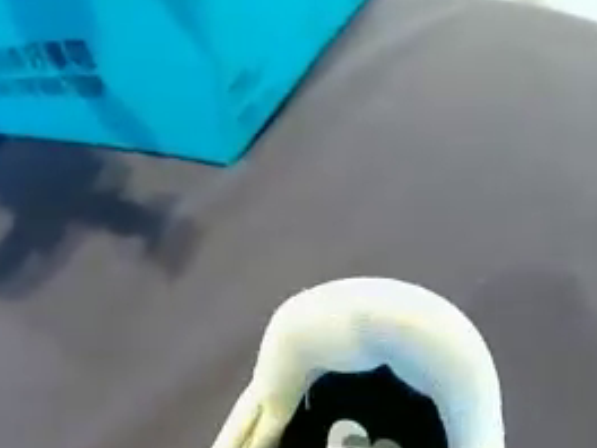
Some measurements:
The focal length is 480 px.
am i right that pixel x=322, y=179 is further from camera than pixel x=215, y=44
Yes
At what distance from the camera does pixel x=166, y=261 appear?
24.4 cm
Which would the camera see as farther away: pixel x=593, y=265 or pixel x=541, y=14?
Pixel x=541, y=14
How much distance separates the camera from pixel x=234, y=259?
23.9 cm
What is the distance between the camera and pixel x=89, y=184?
29.9 cm
Estimate, in the real 3D scene, the distance from pixel x=541, y=14 to pixel x=166, y=261.
41.7 cm
